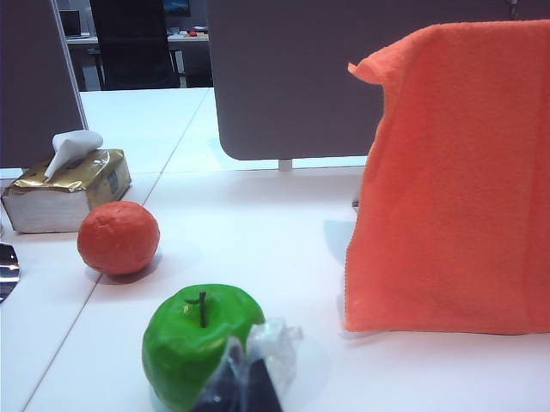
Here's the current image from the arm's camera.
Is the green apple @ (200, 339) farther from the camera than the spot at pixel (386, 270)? no
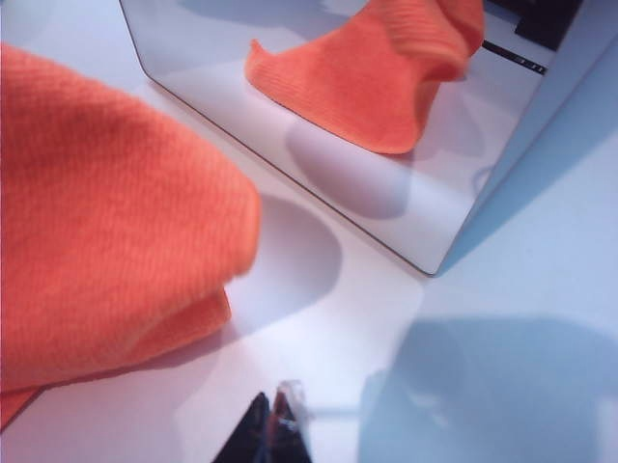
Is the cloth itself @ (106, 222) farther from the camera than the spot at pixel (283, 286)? no
